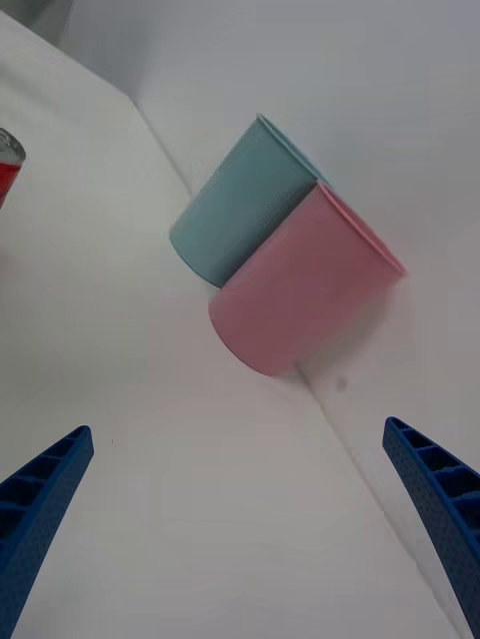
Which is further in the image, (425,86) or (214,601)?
(425,86)

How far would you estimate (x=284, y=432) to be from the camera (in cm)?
47.9

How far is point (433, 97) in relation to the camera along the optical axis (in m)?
0.544

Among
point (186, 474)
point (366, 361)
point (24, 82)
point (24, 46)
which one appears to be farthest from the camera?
point (24, 46)

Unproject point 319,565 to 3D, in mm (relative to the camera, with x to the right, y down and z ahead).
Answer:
(79, 231, 368)

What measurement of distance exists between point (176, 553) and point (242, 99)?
0.789m

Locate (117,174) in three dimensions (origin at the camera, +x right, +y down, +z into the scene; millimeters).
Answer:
(-195, -245, 645)

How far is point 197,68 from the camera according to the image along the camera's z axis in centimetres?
87.3

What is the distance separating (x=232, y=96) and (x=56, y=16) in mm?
1085

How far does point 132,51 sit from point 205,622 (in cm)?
125.5

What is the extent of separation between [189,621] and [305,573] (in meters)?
0.138

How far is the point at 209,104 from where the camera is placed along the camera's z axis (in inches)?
32.86

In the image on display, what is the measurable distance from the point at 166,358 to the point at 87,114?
56.9 cm

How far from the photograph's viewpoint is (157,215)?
0.648 meters

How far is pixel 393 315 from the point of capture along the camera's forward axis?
0.549 meters

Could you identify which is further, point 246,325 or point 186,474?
point 246,325

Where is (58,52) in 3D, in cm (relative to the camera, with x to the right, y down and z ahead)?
(-39.0, -59.5, 85.3)

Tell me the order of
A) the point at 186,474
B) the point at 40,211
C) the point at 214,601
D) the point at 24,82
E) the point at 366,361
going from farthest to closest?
the point at 24,82
the point at 366,361
the point at 40,211
the point at 186,474
the point at 214,601

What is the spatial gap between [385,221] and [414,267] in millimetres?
83

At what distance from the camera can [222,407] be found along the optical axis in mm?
429

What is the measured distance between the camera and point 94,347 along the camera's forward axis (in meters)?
0.356

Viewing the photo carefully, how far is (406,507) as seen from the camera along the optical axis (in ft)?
1.684
